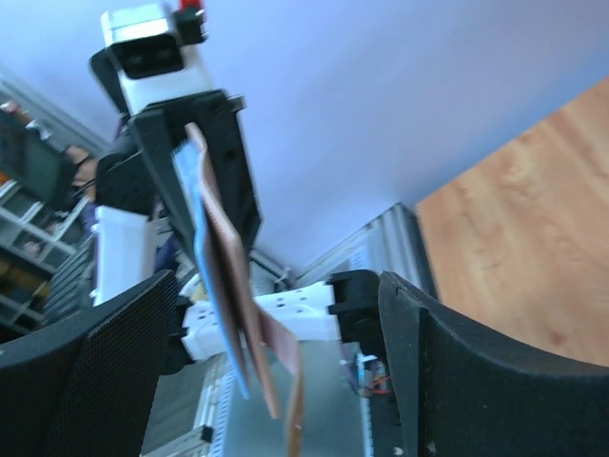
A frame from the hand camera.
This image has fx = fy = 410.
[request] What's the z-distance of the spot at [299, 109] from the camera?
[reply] 68.7 centimeters
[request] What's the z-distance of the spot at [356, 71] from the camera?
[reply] 64.4 centimeters
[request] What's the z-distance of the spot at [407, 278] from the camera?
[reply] 65.9 centimeters
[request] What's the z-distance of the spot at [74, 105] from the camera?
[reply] 69.1 centimeters
